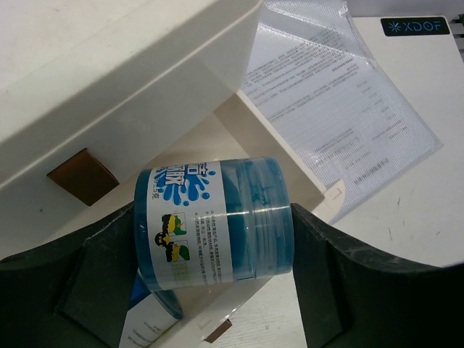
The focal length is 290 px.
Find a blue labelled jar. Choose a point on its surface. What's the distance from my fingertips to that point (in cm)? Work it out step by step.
Where the fingertips would meet: pixel (216, 208), depth ≈ 14.9 cm
Blue labelled jar: pixel (213, 222), depth ≈ 11.2 cm
Ahead = object depth − fingertip depth = 11.2 − 14.9 = -3.7 cm
Right of the fingertips ≈ 0.0 cm
Down from the fingertips ≈ 0.1 cm
Straight-line distance = √(ahead² + right² + down²) = √((-3.7)² + 0.0² + 0.1²) = 3.7 cm
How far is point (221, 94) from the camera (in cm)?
19.8
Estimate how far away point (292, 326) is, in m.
0.313
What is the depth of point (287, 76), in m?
0.395
